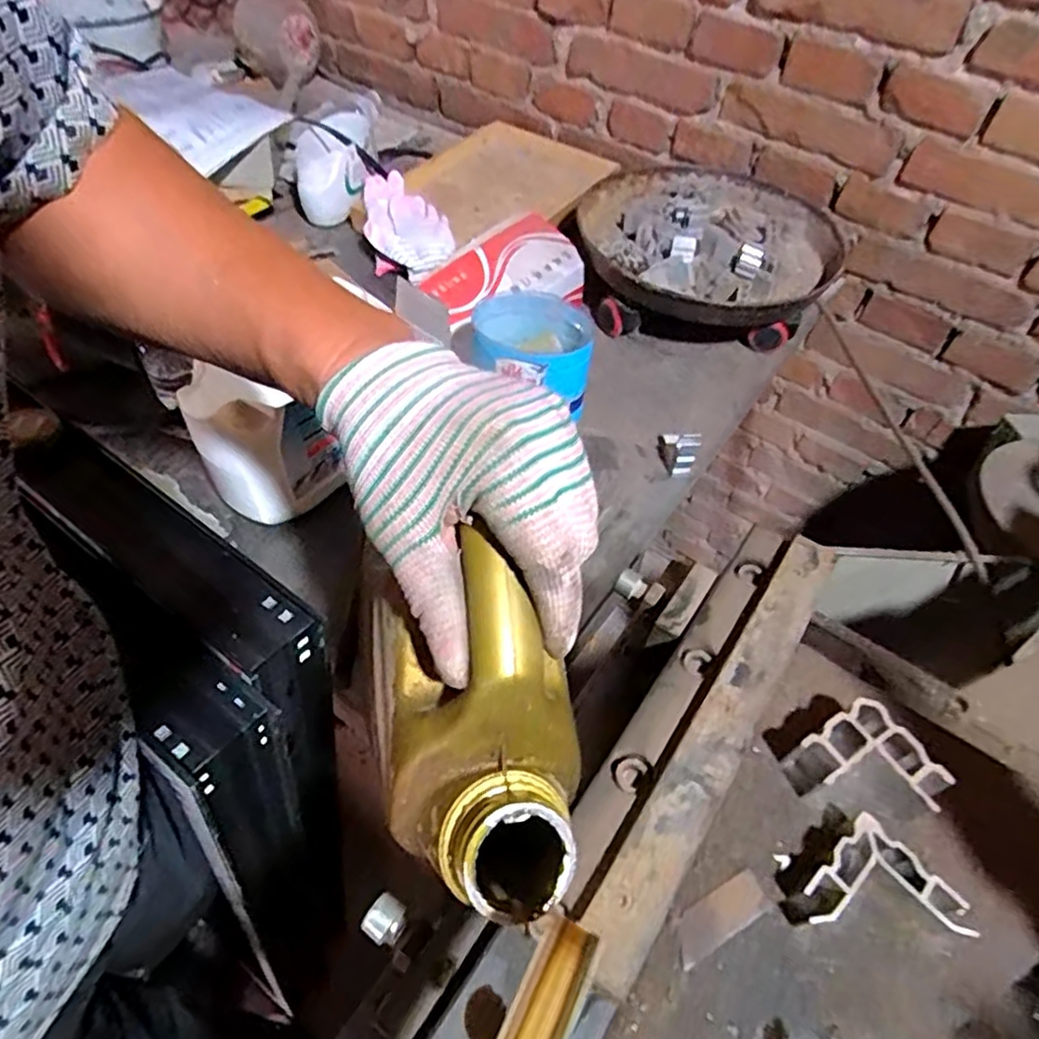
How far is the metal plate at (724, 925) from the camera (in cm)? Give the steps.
Endpoints: (679, 949), (762, 887)
Physical size ≈ 4.5 cm
Size in pixels = √((762 − 679)² + (949 − 887)²) = 104 px
Focal length ≈ 650 px
Distance from the camera = focal length × physical size / size in pixels = 650 × 4.5 / 104 = 28.1 cm
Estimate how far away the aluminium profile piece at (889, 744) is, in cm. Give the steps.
Endpoints: (781, 772), (950, 772)
Physical size ≈ 8.3 cm
Size in pixels = 950 − 781 = 169 px
Distance from the camera = focal length × physical size / size in pixels = 650 × 8.3 / 169 = 31.9 cm
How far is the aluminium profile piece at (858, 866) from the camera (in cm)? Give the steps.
Endpoints: (779, 903), (967, 903)
Physical size ≈ 8.3 cm
Size in pixels = 967 − 779 = 188 px
Distance from the camera = focal length × physical size / size in pixels = 650 × 8.3 / 188 = 28.7 cm
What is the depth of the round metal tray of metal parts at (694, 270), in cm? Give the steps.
Endpoints: (575, 226), (845, 256)
Physical size ≈ 35.8 cm
Size in pixels = √((845 − 575)² + (256 − 226)²) = 272 px
Distance from the camera = focal length × physical size / size in pixels = 650 × 35.8 / 272 = 85.6 cm
